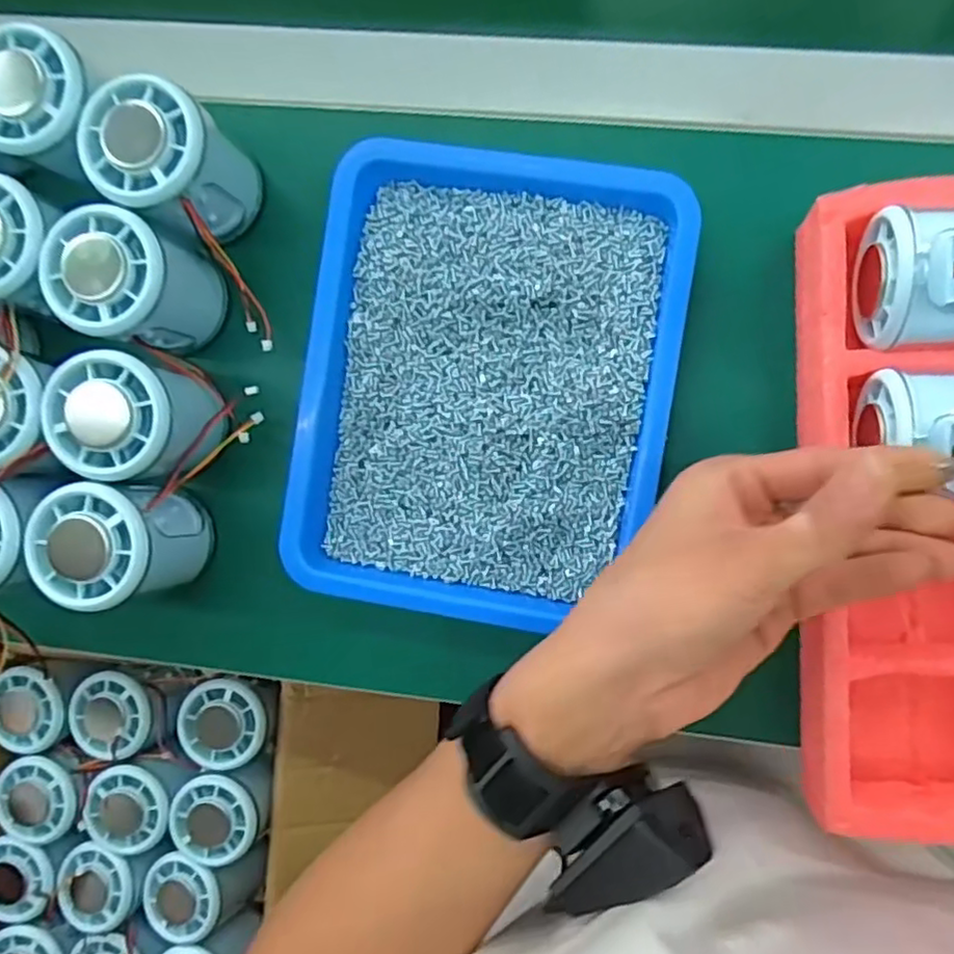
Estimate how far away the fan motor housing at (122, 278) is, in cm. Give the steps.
Opposite edges: (38, 283), (226, 283)
Physical size ~ 8.9 cm
Size in pixels = 226 - 38 = 188 px
Focal length ~ 680 px
Depth = focal length * physical size / size in pixels = 680 * 8.9 / 188 = 32.2 cm
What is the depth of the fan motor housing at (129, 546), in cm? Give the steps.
Opposite edges: (22, 546), (213, 546)
Physical size ~ 9.2 cm
Size in pixels = 213 - 22 = 191 px
Depth = focal length * physical size / size in pixels = 680 * 9.2 / 191 = 32.8 cm
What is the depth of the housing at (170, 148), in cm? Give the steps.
Opposite edges: (78, 118), (262, 198)
Physical size ~ 9.5 cm
Size in pixels = sqrt((262 - 78)**2 + (198 - 118)**2) = 201 px
Depth = focal length * physical size / size in pixels = 680 * 9.5 / 201 = 32.1 cm
